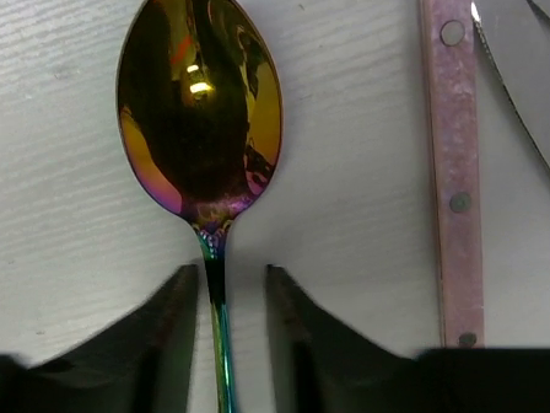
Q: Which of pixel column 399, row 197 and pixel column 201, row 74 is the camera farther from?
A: Pixel column 399, row 197 is further away.
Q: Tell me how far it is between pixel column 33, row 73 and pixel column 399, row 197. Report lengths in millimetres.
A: That's roughly 111 mm.
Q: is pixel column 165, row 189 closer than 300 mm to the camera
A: yes
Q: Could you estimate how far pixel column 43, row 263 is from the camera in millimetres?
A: Approximately 143 mm.
